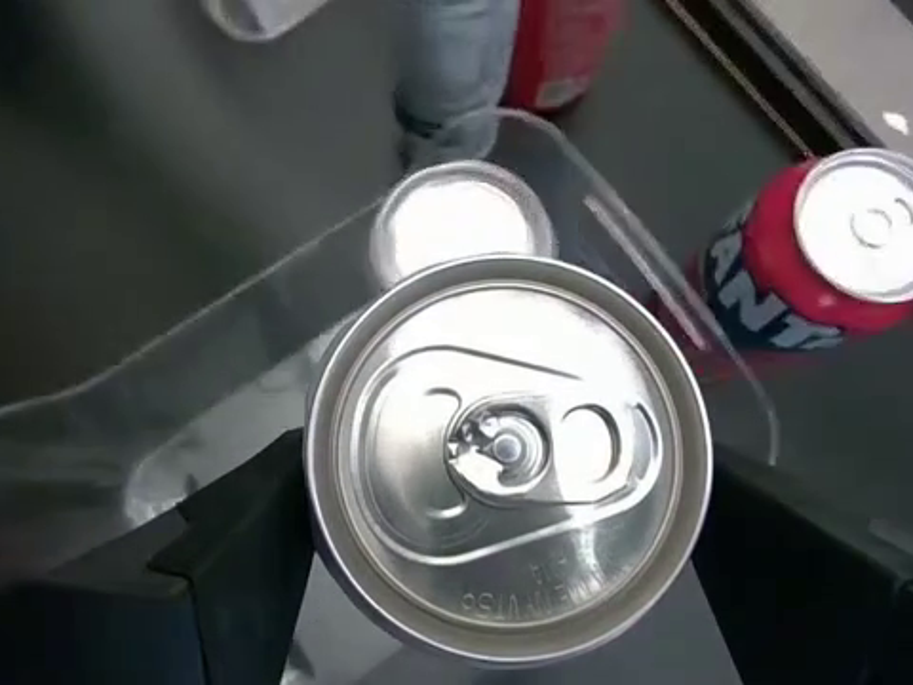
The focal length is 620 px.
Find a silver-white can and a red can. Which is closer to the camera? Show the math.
Silver-white can: at (510, 438), depth ≈ 8.5 cm
Red can: at (824, 265), depth ≈ 19.7 cm
Compare the depths: 8.5 < 19.7
Answer: silver-white can
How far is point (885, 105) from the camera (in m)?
1.201
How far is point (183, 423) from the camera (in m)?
0.305
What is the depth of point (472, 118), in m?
0.288
